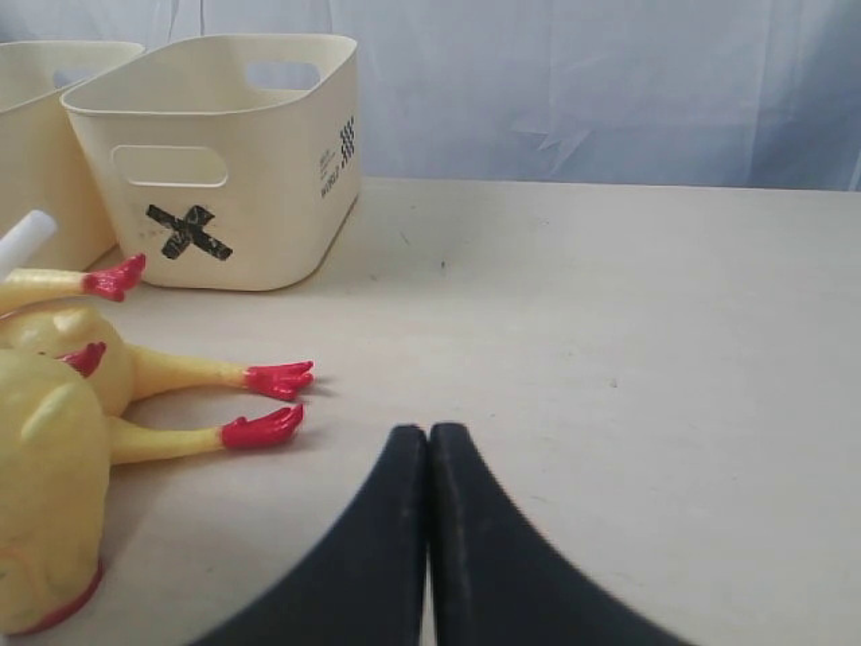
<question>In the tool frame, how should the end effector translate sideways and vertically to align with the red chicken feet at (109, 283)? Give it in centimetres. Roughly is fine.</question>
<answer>Shift 15 centimetres left and 4 centimetres down.</answer>
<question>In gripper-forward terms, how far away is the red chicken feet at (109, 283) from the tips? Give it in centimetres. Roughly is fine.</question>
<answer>That'd be 21 centimetres.</answer>
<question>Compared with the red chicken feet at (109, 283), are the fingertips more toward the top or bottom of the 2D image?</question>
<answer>The fingertips are nearer the bottom of the 2D image than the red chicken feet at (109, 283).</answer>
